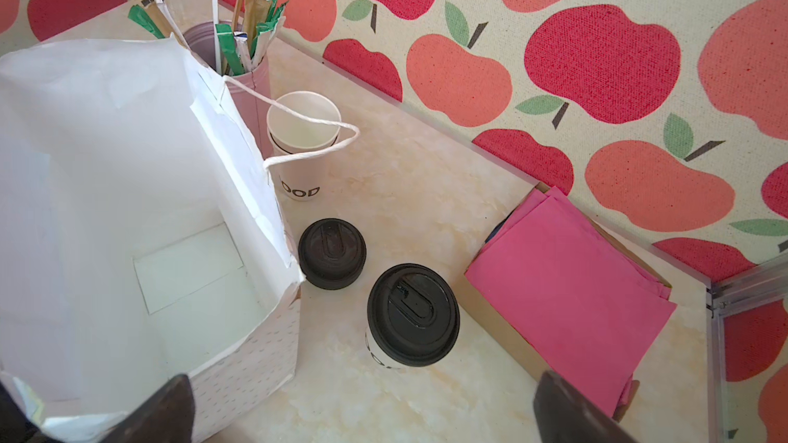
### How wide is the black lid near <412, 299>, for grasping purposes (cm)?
8.4 cm

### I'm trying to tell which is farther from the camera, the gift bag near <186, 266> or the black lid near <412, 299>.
The gift bag

